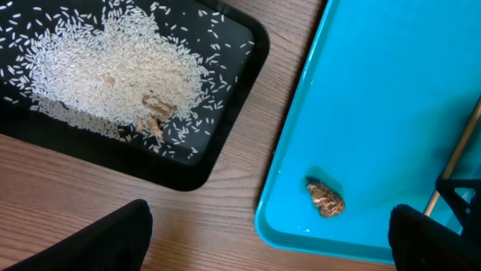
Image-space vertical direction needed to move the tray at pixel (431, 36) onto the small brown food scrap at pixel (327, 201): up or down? Down.
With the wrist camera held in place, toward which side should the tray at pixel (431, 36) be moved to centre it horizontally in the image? Left.
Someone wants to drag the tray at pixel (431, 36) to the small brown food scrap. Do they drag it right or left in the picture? Left.
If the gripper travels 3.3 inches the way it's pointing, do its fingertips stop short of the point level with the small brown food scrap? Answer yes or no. Yes.
